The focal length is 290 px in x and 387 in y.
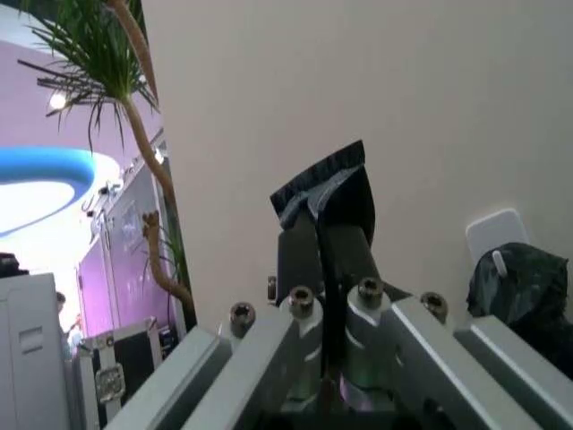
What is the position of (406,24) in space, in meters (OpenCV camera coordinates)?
(0.154, -0.180, 0.359)

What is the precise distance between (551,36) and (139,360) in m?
1.172

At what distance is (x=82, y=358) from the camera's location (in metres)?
0.933

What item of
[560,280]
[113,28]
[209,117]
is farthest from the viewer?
[113,28]

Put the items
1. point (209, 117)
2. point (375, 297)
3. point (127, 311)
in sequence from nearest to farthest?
point (375, 297) < point (209, 117) < point (127, 311)

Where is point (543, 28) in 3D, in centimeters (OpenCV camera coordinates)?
(25.1, -13.6, 27.6)

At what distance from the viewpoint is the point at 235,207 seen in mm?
582

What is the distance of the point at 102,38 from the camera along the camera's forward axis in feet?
4.181

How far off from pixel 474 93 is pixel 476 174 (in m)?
0.066

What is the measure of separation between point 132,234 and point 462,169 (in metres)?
1.779

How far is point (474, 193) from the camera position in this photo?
31.8cm

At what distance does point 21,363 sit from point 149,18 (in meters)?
1.268

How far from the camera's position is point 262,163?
1.732 ft

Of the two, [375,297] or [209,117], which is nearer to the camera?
[375,297]

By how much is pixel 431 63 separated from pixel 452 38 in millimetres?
27

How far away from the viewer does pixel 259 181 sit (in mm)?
536

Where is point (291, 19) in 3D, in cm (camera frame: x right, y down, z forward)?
(1.5, -24.5, 47.9)

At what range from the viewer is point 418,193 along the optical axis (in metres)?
0.357

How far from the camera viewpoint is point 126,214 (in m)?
1.798

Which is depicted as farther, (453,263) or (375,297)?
(453,263)

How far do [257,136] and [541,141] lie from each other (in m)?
0.397

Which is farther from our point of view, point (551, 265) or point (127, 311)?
point (127, 311)

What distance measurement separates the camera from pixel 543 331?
0.246 m
